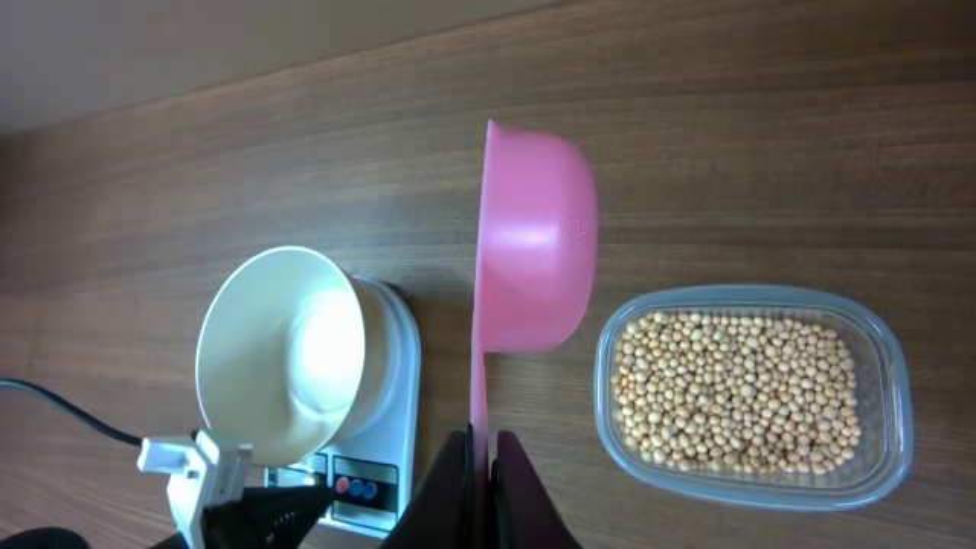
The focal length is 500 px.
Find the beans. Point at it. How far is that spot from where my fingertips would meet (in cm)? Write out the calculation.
Where the fingertips would meet: pixel (482, 455), depth ≈ 9.5 cm
Beans: pixel (740, 383), depth ≈ 30.2 cm
Forward = object depth - fingertip depth = 30.2 - 9.5 = 20.7 cm
Right of the fingertips ≈ 15.8 cm
Down from the fingertips ≈ 3.3 cm
Distance = sqrt(forward^2 + right^2 + down^2) = sqrt(20.7^2 + 15.8^2 + 3.3^2) = 26.2 cm
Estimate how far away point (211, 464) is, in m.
0.322
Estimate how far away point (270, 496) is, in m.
0.373
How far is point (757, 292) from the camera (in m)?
0.287
